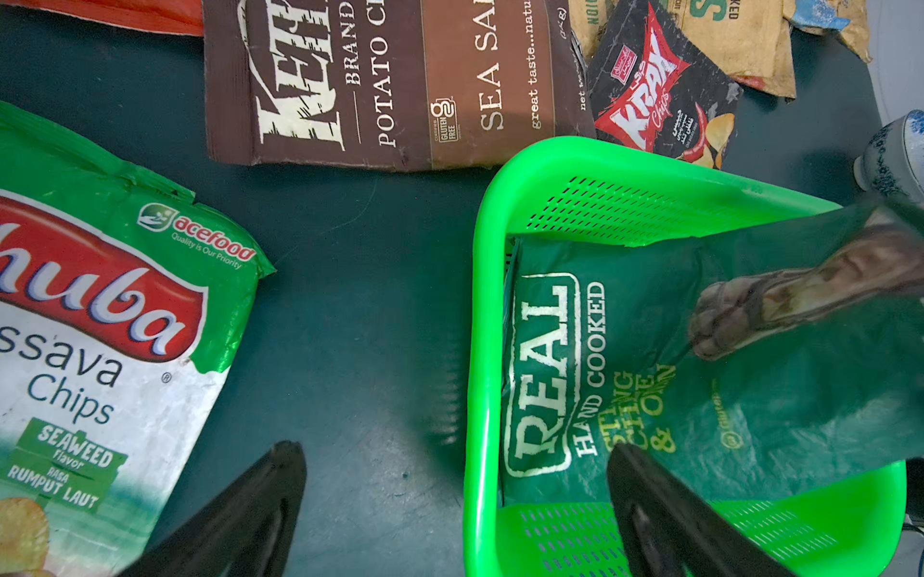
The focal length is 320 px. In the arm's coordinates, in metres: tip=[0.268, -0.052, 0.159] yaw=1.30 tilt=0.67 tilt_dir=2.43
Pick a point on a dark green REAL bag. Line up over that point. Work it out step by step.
Dark green REAL bag: pixel (733, 351)
Where the gripper would land: (391, 380)
Error right in the image ~ 0.194 m
Error up in the image ~ 0.021 m
Image right, in the arm's axes = (cos(yaw), sin(yaw)) = (cos(1.30), sin(1.30)) = (0.267, 0.964)
Image up, in the arm's axes = (-sin(yaw), cos(yaw)) = (-0.964, 0.267)
Move = error right * image right + error up * image up = 0.194 * (0.267, 0.964) + 0.021 * (-0.964, 0.267) = (0.032, 0.193) m
New position = tip + move = (0.268, -0.052) + (0.032, 0.193) = (0.300, 0.141) m
Distance to move = sqrt(0.032**2 + 0.193**2) = 0.196 m
Lined up to begin with (within 0.02 m)? 0.196 >= 0.02, so no
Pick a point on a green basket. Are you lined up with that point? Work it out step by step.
Green basket: pixel (579, 189)
Where the gripper would land: (391, 380)
Error right in the image ~ 0.111 m
Error up in the image ~ 0.120 m
Image right, in the arm's axes = (cos(yaw), sin(yaw)) = (cos(1.30), sin(1.30)) = (0.267, 0.964)
Image up, in the arm's axes = (-sin(yaw), cos(yaw)) = (-0.964, 0.267)
Move = error right * image right + error up * image up = 0.111 * (0.267, 0.964) + 0.120 * (-0.964, 0.267) = (-0.086, 0.139) m
New position = tip + move = (0.268, -0.052) + (-0.086, 0.139) = (0.182, 0.087) m
Distance to move = sqrt((-0.086)**2 + 0.139**2) = 0.163 m
Lined up (within 0.02 m)? 0.163 >= 0.02, so no
